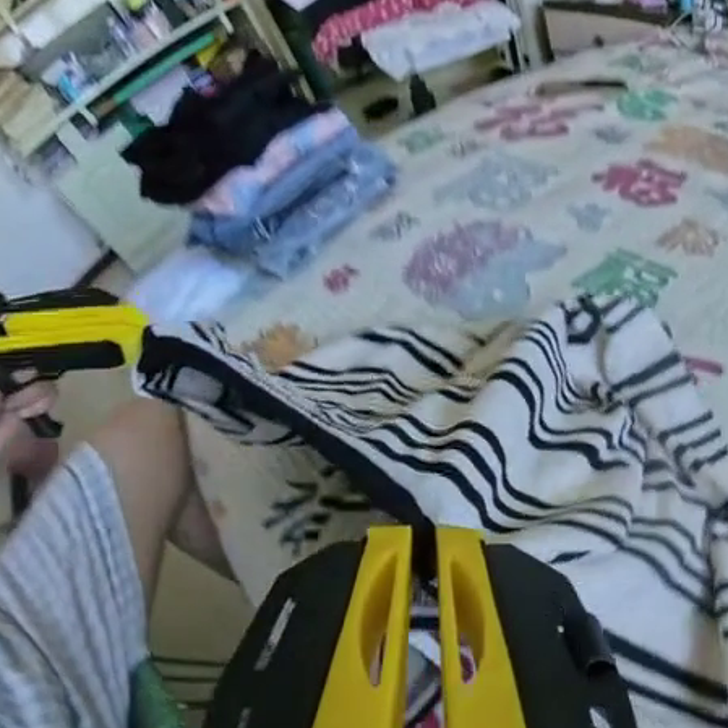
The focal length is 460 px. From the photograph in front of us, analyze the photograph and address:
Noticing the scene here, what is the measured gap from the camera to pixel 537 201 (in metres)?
0.587

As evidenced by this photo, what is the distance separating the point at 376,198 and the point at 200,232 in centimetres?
26.2

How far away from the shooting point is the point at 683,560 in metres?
0.244

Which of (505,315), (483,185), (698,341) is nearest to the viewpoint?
(698,341)

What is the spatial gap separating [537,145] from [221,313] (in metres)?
0.548

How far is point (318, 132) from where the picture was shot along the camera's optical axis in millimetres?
642

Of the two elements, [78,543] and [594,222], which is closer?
[78,543]

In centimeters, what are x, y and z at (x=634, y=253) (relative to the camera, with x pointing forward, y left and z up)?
(46.8, -28.9, 14.3)

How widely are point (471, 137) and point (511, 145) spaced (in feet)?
0.300

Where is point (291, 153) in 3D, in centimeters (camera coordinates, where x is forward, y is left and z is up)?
(63.4, 10.3, 29.8)

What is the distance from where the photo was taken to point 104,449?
0.492m

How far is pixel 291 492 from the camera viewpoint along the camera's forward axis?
0.411 metres

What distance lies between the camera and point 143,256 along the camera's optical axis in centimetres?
216.8

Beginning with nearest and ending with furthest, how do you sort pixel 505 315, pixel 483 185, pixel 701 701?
pixel 701 701, pixel 505 315, pixel 483 185

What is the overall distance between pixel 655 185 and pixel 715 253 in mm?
160

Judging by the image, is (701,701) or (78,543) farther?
(78,543)

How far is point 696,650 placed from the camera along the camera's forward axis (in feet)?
0.678

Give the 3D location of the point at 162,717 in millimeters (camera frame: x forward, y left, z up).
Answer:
(330, 213, -318)

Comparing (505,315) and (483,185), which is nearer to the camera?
(505,315)

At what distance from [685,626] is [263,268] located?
68.0 cm

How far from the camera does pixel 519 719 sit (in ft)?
0.172

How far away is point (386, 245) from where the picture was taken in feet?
2.070

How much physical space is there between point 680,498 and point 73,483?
58.0cm
